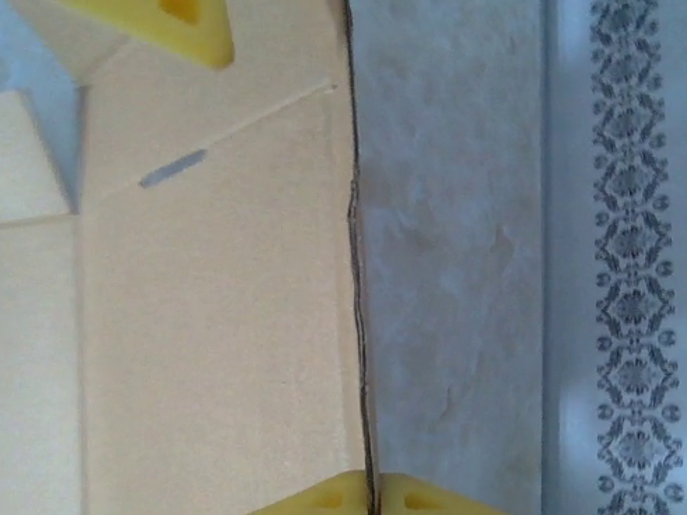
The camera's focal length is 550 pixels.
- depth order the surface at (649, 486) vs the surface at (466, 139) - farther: surface at (466, 139)
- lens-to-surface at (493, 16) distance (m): 0.55
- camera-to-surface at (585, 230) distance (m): 0.52
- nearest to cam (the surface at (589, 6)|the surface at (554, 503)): surface at (554, 503)
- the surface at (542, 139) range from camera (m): 0.58
